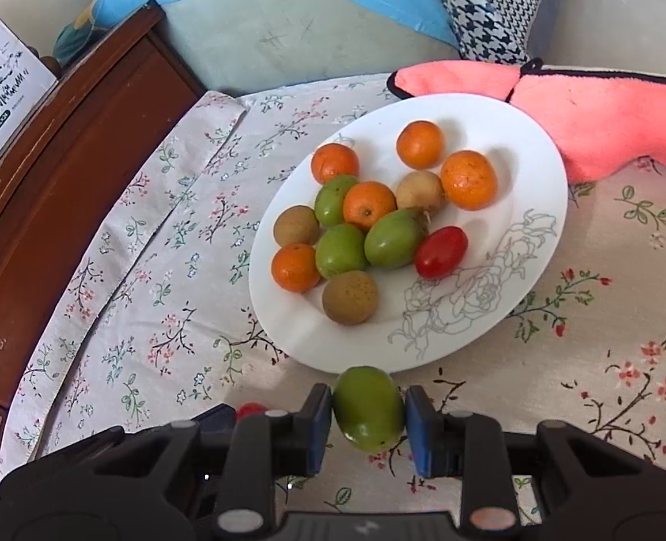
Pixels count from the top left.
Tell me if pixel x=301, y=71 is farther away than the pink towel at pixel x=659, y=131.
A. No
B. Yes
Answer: B.
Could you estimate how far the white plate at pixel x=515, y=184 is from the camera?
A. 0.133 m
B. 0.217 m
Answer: B.
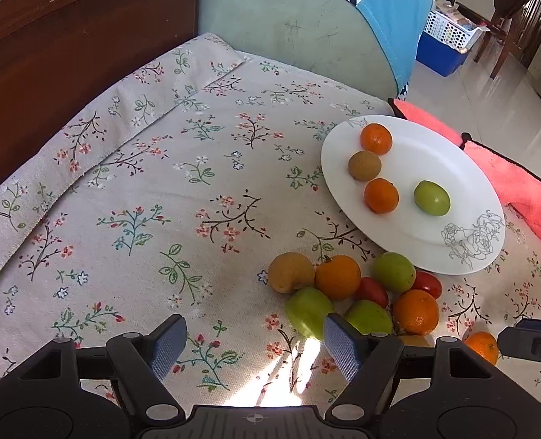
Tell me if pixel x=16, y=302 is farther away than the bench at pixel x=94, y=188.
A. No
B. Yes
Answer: A.
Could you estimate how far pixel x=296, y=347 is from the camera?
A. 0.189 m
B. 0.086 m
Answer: A.
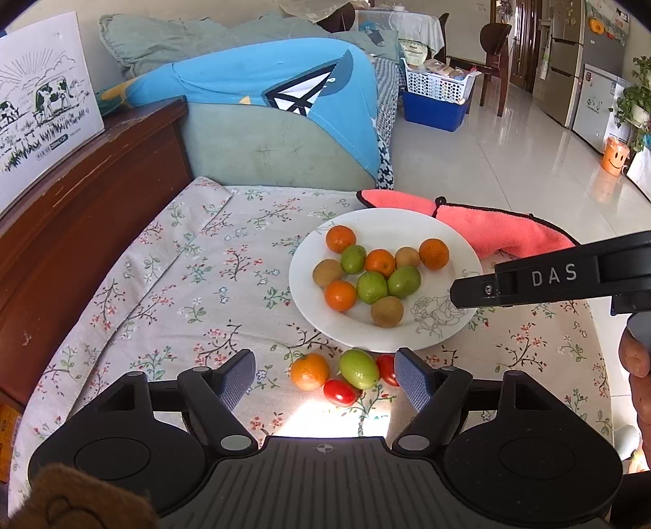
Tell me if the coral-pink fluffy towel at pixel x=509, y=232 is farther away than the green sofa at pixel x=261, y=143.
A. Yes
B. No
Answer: B.
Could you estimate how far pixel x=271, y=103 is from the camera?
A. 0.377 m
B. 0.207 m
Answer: A.
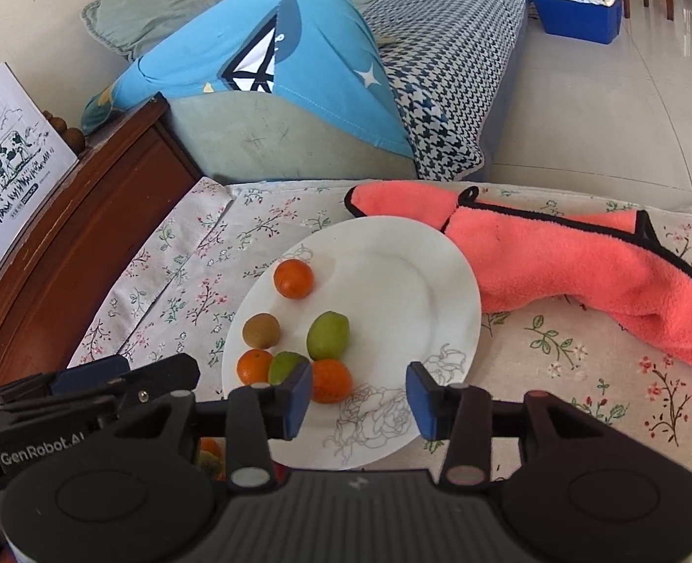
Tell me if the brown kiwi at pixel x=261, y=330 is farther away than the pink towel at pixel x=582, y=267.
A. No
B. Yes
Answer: B.
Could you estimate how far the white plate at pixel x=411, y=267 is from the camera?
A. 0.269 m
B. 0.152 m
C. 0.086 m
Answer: A.
